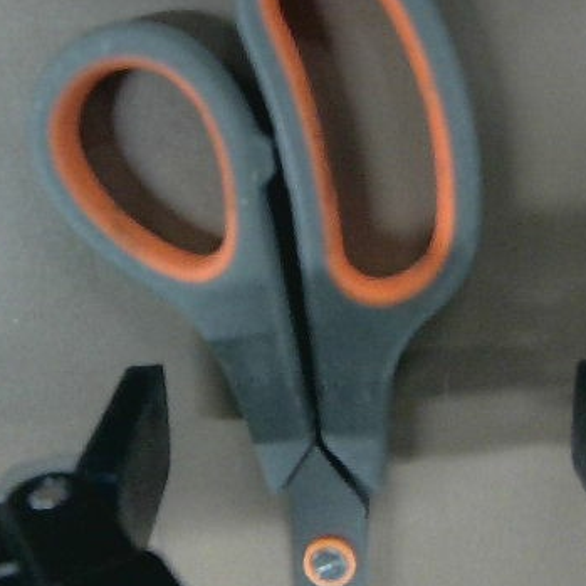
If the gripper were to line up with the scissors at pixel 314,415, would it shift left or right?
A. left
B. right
A. left
